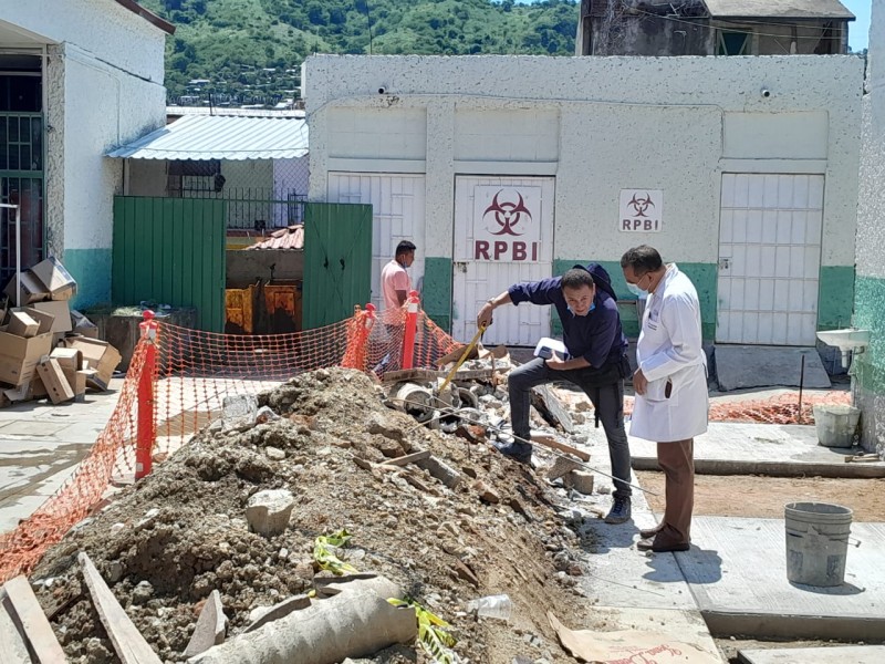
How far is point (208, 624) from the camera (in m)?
4.121
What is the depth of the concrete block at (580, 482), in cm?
831.2
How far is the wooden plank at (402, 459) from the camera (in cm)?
682.8
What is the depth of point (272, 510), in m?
4.957
